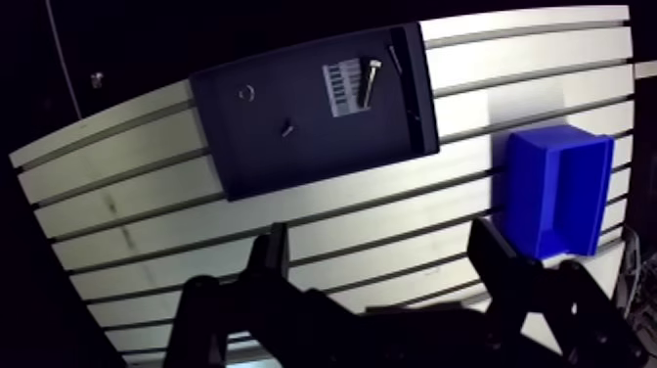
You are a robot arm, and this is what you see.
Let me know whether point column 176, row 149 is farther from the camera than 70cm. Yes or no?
no
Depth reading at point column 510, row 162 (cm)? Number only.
38
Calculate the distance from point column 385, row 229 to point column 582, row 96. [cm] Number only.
29
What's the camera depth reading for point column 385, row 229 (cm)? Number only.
41
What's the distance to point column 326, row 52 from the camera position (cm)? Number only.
33
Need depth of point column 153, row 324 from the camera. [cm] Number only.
45
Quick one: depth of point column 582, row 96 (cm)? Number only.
36
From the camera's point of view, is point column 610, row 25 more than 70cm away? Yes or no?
no
